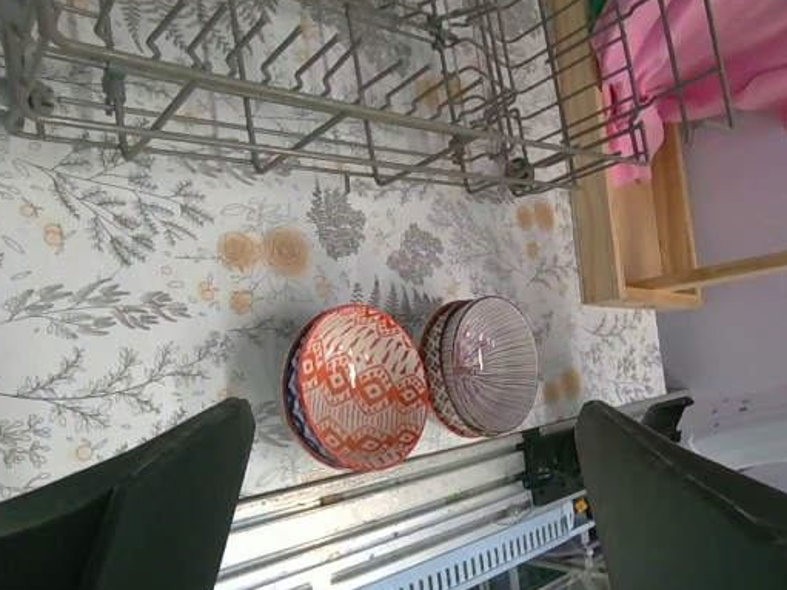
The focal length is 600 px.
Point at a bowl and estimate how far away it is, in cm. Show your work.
Location: (364, 395)
Endpoints: (362, 305), (362, 469)
Size in pixels = 469 - 305 = 164 px
Actual size ≈ 11.6 cm
Depth = focal length · actual size / size in pixels = 600 · 11.6 / 164 = 42.4 cm
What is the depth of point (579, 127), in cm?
75.2
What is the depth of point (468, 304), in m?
0.48
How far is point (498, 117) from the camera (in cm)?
65.7
